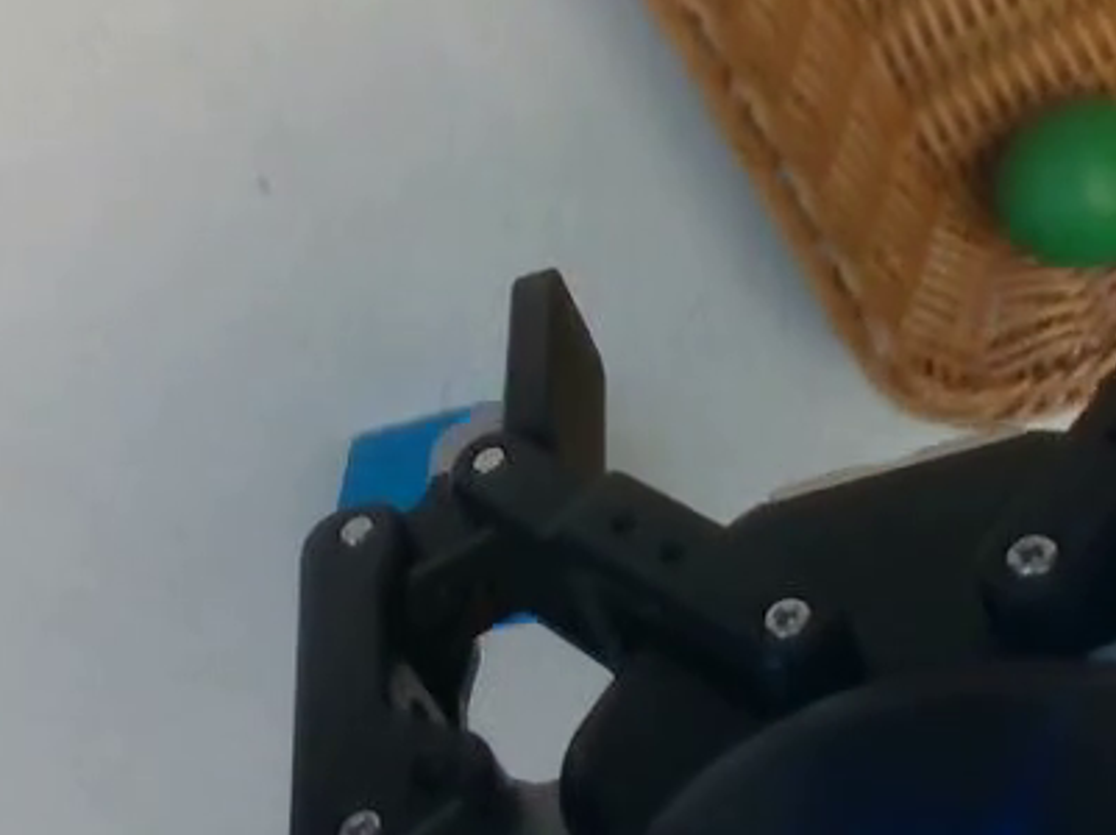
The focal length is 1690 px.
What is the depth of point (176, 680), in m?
0.595
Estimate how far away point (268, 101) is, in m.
0.447
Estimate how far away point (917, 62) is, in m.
0.427
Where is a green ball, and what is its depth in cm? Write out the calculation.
Pixel: (1078, 179)
Edge pixels: (1060, 107), (1095, 265)
Apparent size = sqrt((1095 - 1060)**2 + (265 - 107)**2) = 162 px
Physical size ~ 3.9 cm
Distance = focal length * physical size / apparent size = 1690 * 3.9 / 162 = 40.7 cm
